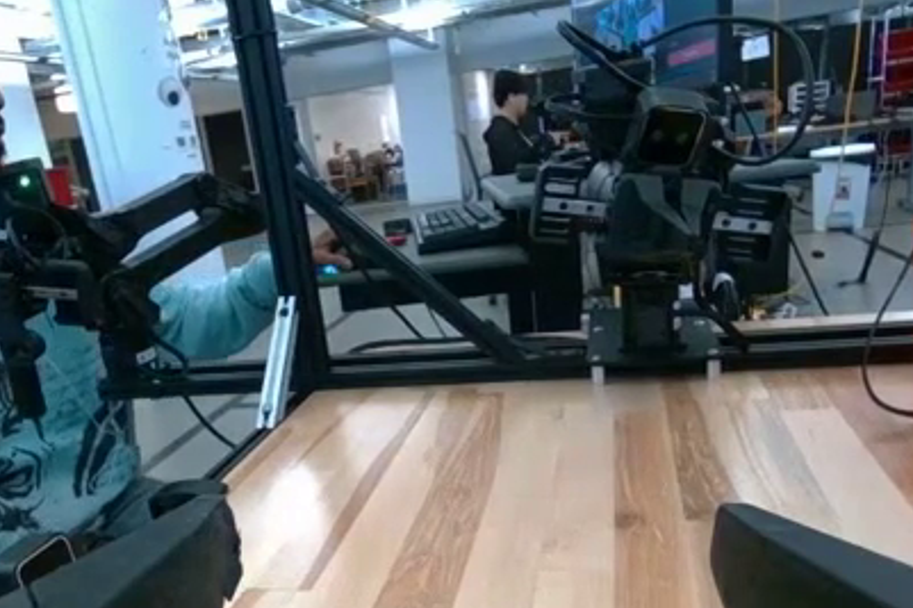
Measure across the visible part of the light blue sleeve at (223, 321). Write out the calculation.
Physical size: about 8.5 cm
Edges: (212, 283), (233, 352)
Size in the image = sqrt((233 - 212)^2 + (352 - 283)^2) = 72 px
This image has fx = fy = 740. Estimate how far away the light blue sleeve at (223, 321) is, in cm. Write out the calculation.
Distance = focal length * physical size / size in the image = 740 * 8.5 / 72 = 87.4 cm
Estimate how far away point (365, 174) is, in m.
4.29
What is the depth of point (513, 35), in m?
4.08
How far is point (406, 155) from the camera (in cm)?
426.2
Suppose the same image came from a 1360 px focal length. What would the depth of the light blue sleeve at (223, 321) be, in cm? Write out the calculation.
Distance = focal length * physical size / size in the image = 1360 * 8.5 / 72 = 160.6 cm
